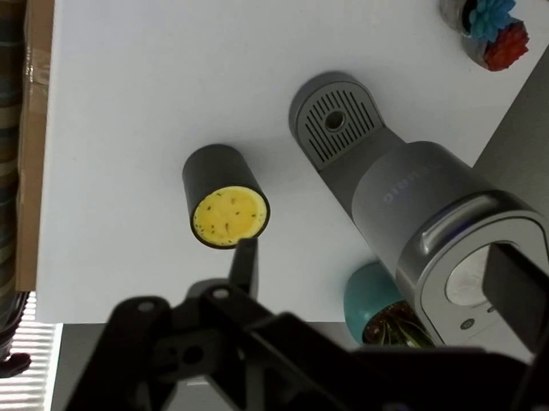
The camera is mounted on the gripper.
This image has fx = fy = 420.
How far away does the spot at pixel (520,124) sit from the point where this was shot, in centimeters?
82.9 cm, roughly.
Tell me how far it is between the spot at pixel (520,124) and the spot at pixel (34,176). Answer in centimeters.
approx 85.7 cm
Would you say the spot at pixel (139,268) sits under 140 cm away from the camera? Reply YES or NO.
YES
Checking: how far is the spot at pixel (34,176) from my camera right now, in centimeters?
51.8 cm or so.
